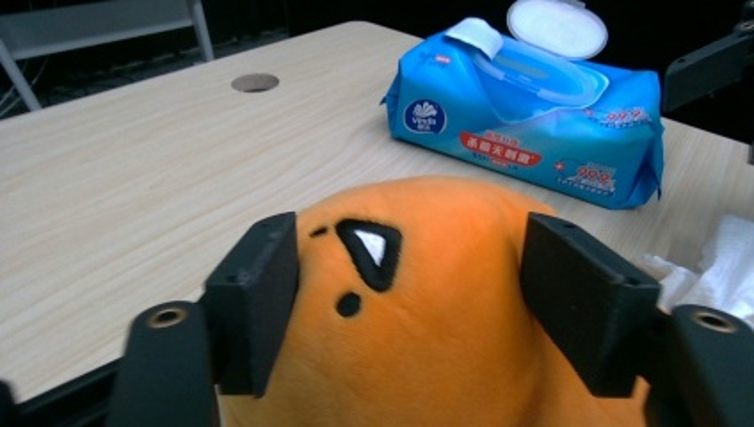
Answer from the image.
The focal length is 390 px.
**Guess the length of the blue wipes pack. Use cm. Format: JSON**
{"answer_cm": 19.3}

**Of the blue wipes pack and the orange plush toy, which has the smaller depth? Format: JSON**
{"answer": "orange plush toy"}

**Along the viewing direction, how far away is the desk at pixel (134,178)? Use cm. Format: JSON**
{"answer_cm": 28.5}

